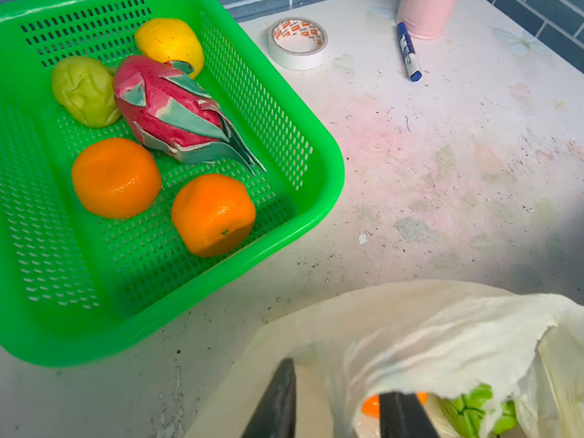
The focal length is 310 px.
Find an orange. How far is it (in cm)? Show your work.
Pixel: (117, 181)
Opposite edges: (98, 142), (134, 215)
Apparent span = √((134 - 98)² + (215 - 142)²) = 81 px
True span ≈ 7.5 cm
Distance from the camera = focal length × true span / apparent span = 310 × 7.5 / 81 = 28.7 cm
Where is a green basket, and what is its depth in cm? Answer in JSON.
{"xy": [83, 281], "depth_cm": 27.7}
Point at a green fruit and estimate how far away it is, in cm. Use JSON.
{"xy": [80, 77], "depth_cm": 33.7}
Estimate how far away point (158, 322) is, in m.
0.21
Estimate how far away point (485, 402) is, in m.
0.21
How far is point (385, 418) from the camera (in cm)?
8.3
